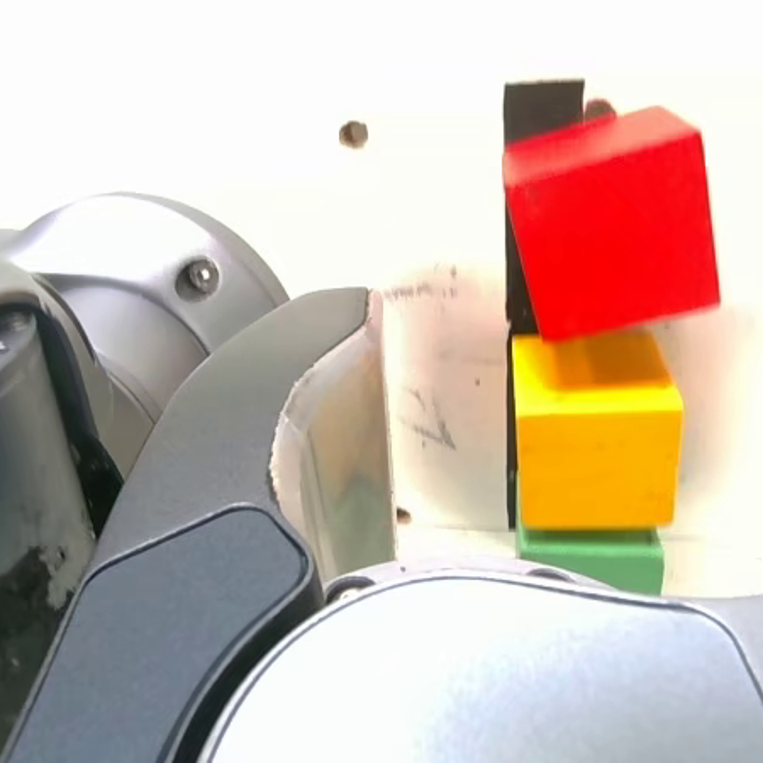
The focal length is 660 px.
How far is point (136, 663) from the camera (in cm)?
6.1
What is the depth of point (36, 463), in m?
0.121
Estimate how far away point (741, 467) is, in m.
0.210
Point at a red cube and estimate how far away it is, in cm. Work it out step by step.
Pixel: (607, 194)
Edges: (518, 244), (708, 201)
Apparent size = √((708 - 518)² + (244 - 201)²) = 195 px
True size ≈ 4.0 cm
Distance = focal length · true size / apparent size = 660 · 4.0 / 195 = 13.5 cm
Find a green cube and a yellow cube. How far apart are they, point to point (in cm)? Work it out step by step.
Green cube: pixel (626, 560), depth ≈ 18.5 cm
Yellow cube: pixel (601, 411), depth ≈ 16.4 cm
Difference across the image ≈ 4.6 cm
Depth difference = 18.5 - 16.4 = 2.1 cm
Distance = √(difference across the image² + depth difference²) = √(4.6² + 2.1²) = 5.1 cm
